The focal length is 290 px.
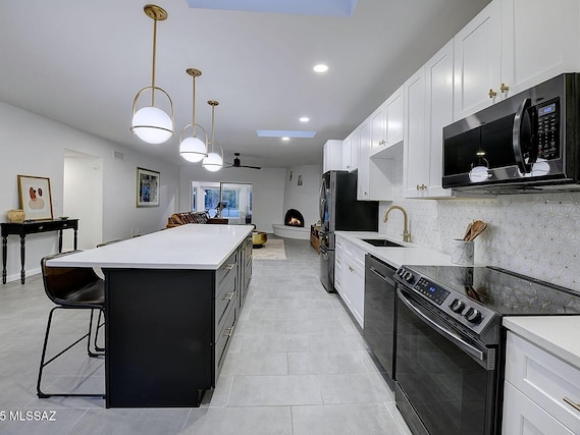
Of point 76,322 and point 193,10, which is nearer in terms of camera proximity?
point 193,10

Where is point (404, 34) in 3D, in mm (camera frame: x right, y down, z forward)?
(896, -1438, 2247)

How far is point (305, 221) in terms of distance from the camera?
10281 millimetres

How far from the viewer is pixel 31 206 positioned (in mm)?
4563

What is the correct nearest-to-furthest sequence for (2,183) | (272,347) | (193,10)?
(193,10), (272,347), (2,183)

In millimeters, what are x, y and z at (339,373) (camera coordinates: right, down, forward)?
(368, 1146, 2113)

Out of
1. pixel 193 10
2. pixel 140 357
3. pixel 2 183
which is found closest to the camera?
pixel 140 357

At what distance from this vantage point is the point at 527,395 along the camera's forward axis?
89 cm

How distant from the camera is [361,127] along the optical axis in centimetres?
364

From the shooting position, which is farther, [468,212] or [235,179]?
[235,179]

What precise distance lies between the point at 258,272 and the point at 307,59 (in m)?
3.49

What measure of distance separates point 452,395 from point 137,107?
487 centimetres

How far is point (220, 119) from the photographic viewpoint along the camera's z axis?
485cm

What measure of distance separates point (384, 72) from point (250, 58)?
1.36 metres

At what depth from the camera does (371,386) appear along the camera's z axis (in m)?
1.96

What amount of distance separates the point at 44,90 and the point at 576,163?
197 inches

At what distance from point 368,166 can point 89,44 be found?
2.92 meters

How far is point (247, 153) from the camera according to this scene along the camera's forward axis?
8.28 meters

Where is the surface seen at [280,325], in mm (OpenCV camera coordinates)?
(-92, 1095, 2926)

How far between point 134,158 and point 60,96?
13.5 feet

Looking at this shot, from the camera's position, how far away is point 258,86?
337 centimetres

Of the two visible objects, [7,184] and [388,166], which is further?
[7,184]

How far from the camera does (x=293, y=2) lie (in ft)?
6.73
